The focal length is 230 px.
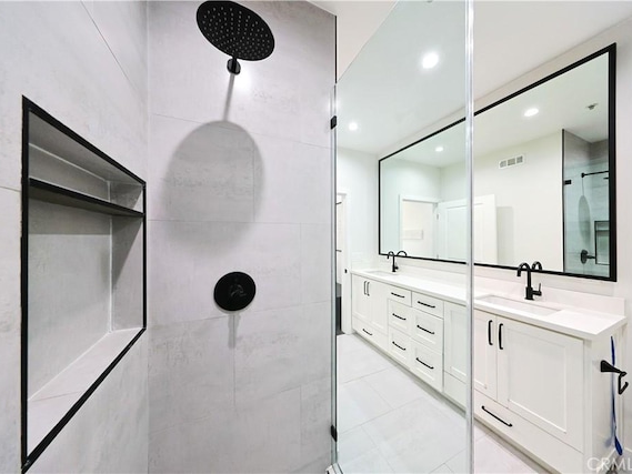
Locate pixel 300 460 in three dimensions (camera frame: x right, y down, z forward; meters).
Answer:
(-0.08, 1.11, 1.12)

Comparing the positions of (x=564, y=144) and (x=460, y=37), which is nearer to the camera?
(x=460, y=37)

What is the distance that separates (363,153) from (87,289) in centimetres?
183

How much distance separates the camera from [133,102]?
2.38 ft

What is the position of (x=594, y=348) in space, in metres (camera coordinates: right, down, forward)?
(1.42, 0.57, 1.22)

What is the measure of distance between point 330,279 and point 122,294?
881 mm

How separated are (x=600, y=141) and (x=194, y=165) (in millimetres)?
2422

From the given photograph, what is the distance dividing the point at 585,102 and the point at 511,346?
1692mm

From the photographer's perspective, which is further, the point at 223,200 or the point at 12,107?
the point at 223,200

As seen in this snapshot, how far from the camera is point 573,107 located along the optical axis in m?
1.64

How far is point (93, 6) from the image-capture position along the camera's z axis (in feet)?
1.70

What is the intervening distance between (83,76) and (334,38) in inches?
48.5

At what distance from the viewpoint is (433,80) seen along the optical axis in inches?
45.2

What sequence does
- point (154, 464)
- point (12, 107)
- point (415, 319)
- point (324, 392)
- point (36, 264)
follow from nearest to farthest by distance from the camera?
point (12, 107) < point (36, 264) < point (154, 464) < point (324, 392) < point (415, 319)

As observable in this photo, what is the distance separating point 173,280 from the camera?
89cm

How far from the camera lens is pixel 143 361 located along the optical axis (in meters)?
0.82

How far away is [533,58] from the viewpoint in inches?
67.3

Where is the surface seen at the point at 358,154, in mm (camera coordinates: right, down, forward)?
(328, -660, 1834)

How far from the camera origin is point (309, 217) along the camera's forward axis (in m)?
1.15

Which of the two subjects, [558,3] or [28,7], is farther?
[558,3]

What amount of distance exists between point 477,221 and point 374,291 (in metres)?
1.24

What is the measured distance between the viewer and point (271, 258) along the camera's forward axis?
1.06m

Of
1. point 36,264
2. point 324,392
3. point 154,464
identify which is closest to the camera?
point 36,264
